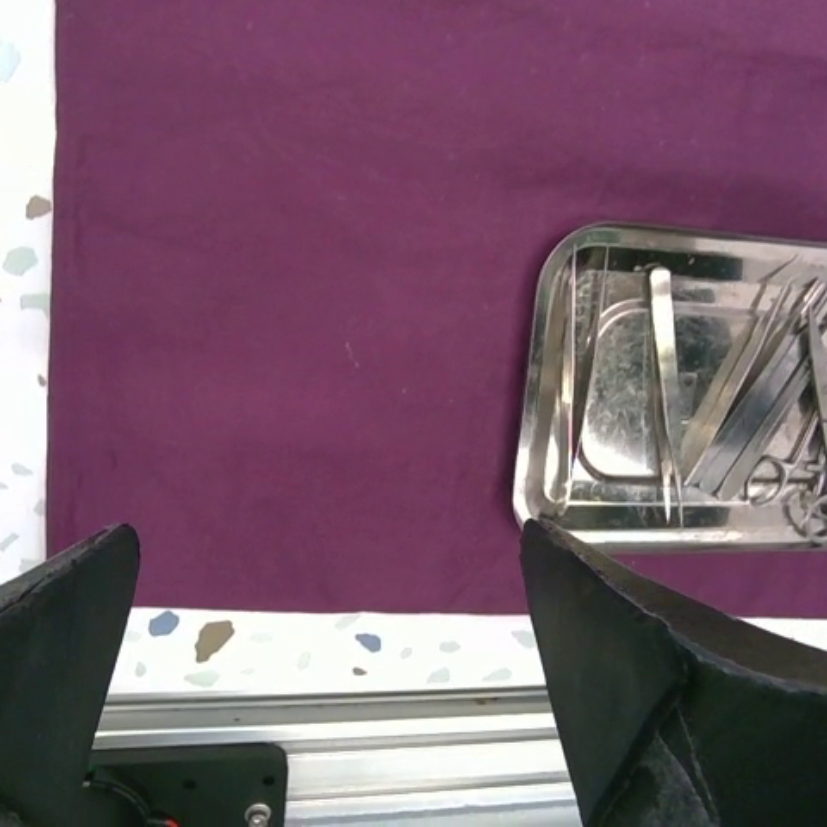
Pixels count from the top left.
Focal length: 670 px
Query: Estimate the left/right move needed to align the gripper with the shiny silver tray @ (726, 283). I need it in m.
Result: right by 0.191
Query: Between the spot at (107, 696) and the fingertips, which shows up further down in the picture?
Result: the spot at (107, 696)
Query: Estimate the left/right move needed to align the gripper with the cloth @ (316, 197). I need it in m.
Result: left by 0.013
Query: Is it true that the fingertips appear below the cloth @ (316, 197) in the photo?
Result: yes
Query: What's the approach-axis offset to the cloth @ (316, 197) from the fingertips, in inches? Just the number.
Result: 7.4
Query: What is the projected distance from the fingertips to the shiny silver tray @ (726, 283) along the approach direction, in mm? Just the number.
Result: 194
